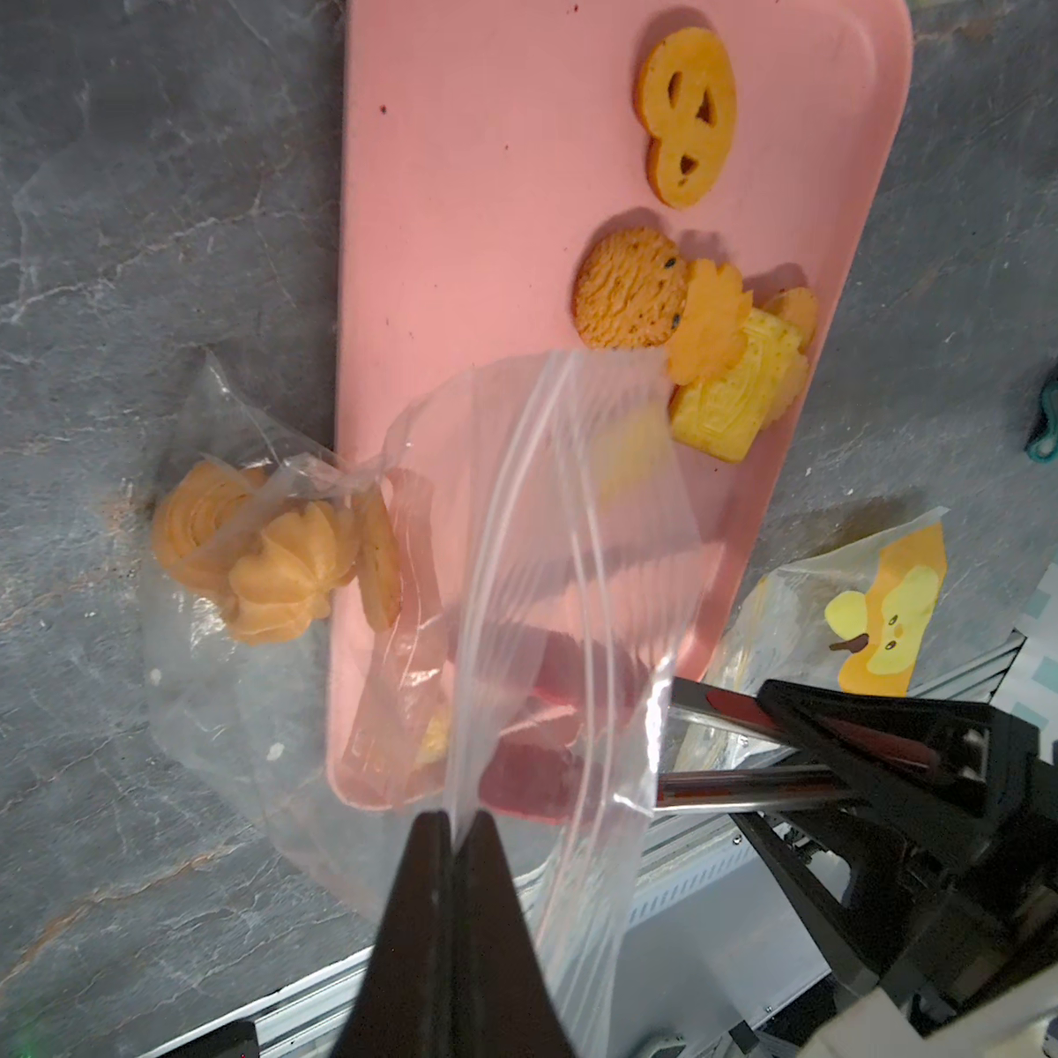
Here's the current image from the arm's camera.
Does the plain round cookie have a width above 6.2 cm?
Nope.

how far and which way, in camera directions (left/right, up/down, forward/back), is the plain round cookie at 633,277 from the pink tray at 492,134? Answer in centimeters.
right: 5.0, down: 2.8 and forward: 2.9

